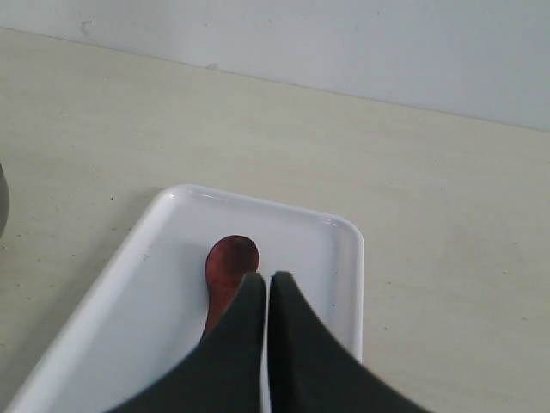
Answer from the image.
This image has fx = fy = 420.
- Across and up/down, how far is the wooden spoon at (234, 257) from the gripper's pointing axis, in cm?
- Left by 3 centimeters, down by 10 centimeters
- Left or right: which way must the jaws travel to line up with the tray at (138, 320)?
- Left
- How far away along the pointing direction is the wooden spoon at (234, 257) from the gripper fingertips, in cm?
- 20 centimeters
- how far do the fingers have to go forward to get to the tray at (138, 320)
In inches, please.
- 6 inches
